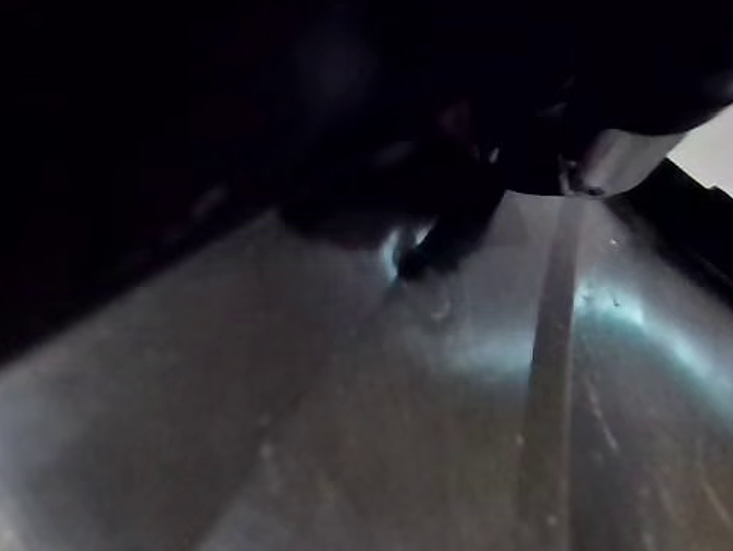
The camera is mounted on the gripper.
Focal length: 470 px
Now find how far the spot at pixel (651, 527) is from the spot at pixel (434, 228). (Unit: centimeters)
roughly 7.0 centimeters
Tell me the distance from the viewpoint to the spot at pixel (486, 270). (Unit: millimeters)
Approximately 102 millimeters.
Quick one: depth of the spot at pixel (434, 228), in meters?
Approximately 0.100 meters.
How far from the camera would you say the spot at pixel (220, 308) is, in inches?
The depth is 2.7 inches.
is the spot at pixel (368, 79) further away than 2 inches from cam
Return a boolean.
True
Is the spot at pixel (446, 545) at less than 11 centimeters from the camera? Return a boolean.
True
